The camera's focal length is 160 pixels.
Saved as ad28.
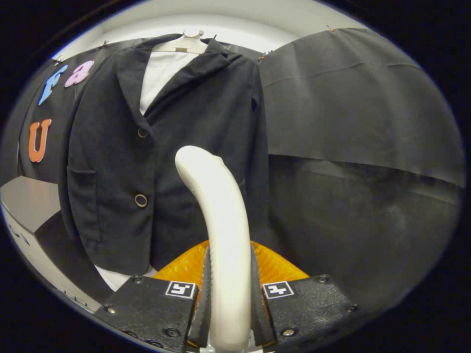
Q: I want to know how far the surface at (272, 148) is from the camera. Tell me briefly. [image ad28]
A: Estimated at 60.3 centimetres.
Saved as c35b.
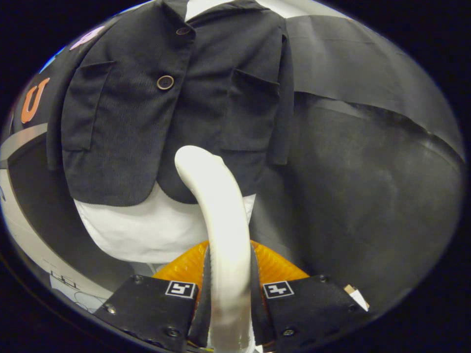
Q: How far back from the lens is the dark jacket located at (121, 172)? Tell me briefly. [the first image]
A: Depth: 21.2 centimetres.
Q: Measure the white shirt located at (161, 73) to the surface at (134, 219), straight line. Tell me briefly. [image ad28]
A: approx 32.3 centimetres
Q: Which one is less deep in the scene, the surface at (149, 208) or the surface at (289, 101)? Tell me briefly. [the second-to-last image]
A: Closer: the surface at (149, 208)
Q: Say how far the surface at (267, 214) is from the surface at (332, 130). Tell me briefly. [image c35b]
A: Estimated: 43.4 centimetres.
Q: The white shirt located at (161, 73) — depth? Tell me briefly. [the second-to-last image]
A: Estimated at 21.7 centimetres.
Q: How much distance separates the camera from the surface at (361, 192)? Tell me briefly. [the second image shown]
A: Maybe 31.5 centimetres.
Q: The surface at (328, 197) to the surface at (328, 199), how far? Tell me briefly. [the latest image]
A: My estimate is 1.0 centimetres.
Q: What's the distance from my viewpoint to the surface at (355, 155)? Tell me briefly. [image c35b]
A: About 32.6 centimetres from the camera.
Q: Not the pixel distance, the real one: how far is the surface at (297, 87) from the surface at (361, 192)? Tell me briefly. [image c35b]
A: I get 44.5 centimetres.
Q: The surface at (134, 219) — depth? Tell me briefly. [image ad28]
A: Somewhere near 22.5 centimetres.
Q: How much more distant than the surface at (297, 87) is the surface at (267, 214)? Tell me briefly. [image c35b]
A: Depth difference is 16.9 centimetres.
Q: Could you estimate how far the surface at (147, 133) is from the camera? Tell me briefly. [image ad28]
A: I'd estimate 21.8 centimetres.
